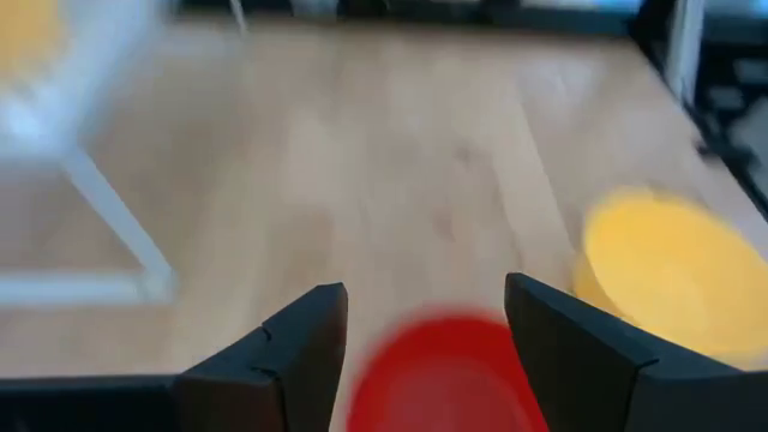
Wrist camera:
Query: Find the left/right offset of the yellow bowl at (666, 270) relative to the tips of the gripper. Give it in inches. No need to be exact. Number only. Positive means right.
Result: 8
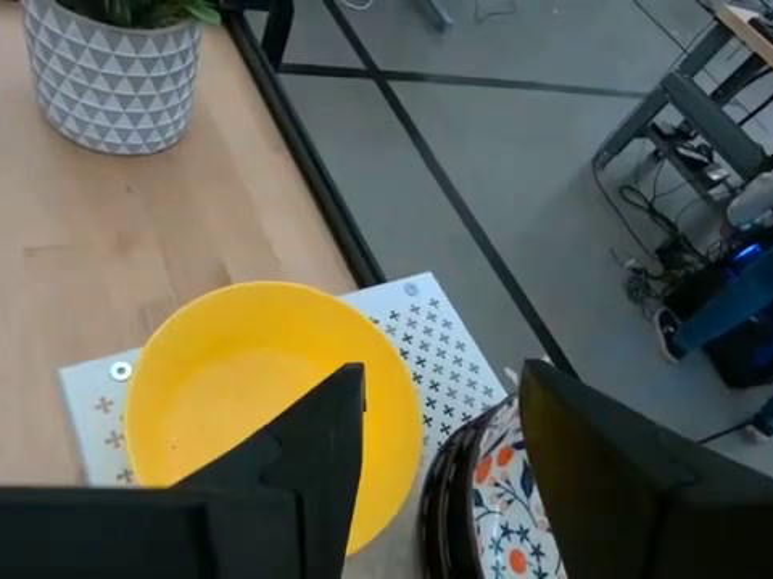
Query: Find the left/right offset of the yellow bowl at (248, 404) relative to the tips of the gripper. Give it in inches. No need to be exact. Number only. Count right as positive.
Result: -3
